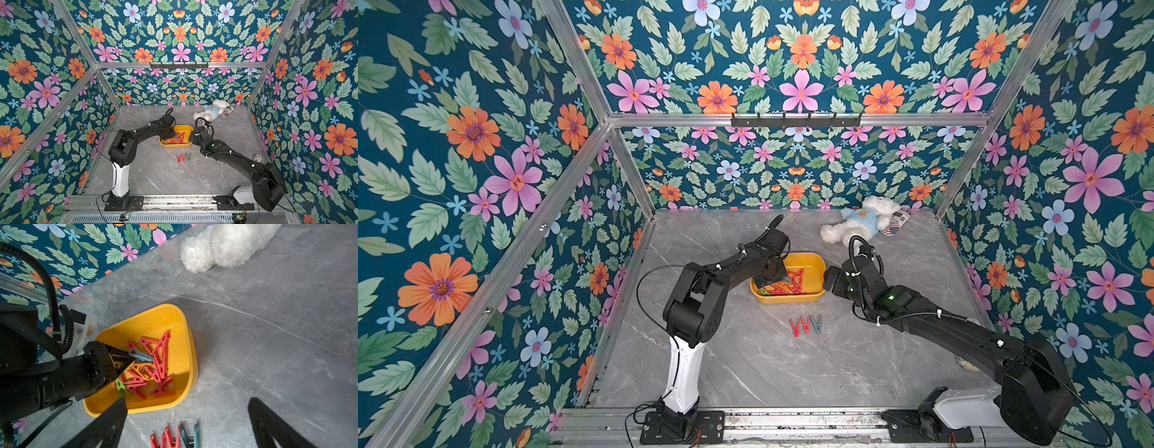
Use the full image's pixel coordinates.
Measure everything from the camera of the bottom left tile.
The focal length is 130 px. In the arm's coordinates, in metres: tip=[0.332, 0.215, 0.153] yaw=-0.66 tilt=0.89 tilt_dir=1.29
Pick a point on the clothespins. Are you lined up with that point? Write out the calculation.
Clothespins: at (156, 362)
Going straight down, the gripper lands at: (218, 391)
Error right in the picture ≈ -0.123 m
Error up in the picture ≈ 0.049 m
Picture right, in the arm's axes = (cos(yaw), sin(yaw)) = (cos(-0.66), sin(-0.66)) = (0.790, -0.613)
Picture up, in the arm's axes = (-sin(yaw), cos(yaw)) = (0.613, 0.790)
Move = error right * picture right + error up * picture up = -0.123 * (0.790, -0.613) + 0.049 * (0.613, 0.790) = (-0.067, 0.114) m
New position = tip + move = (0.332, 0.215) + (-0.067, 0.114) = (0.265, 0.329) m
Distance to move = sqrt((-0.067)^2 + 0.114^2) = 0.132 m
Lined up (within 0.02 m)? 0.132 >= 0.02, so no
